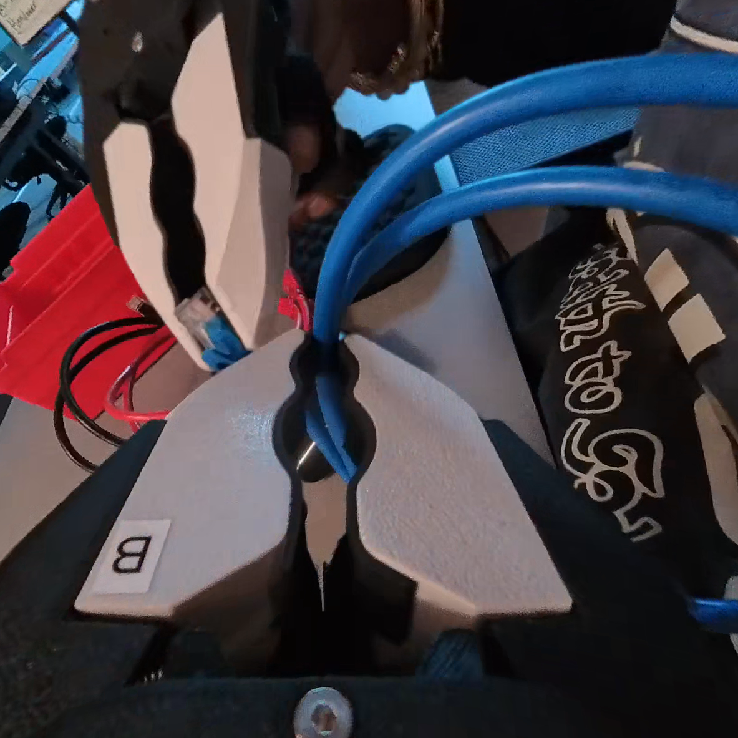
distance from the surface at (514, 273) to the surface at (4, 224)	3157 millimeters
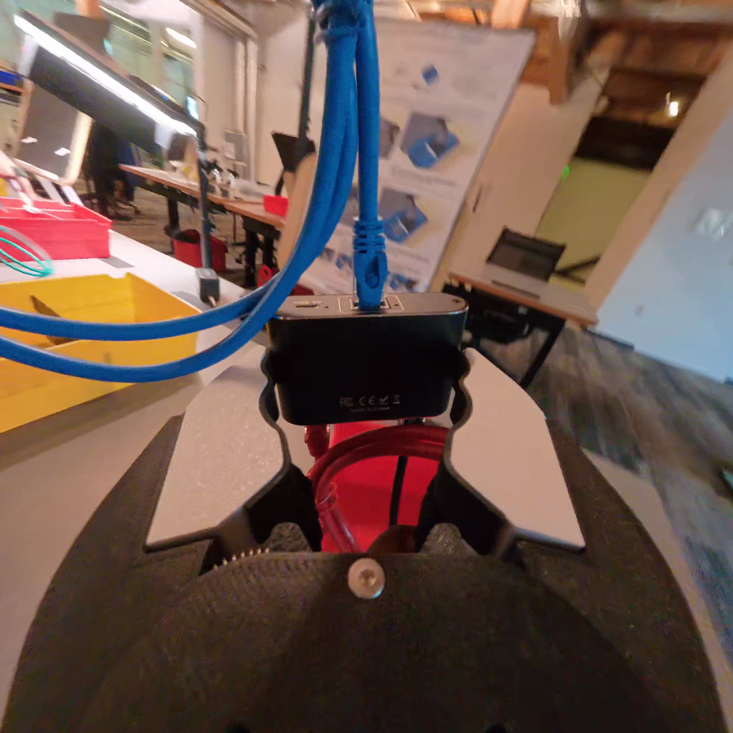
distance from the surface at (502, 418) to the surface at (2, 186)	1677 millimeters
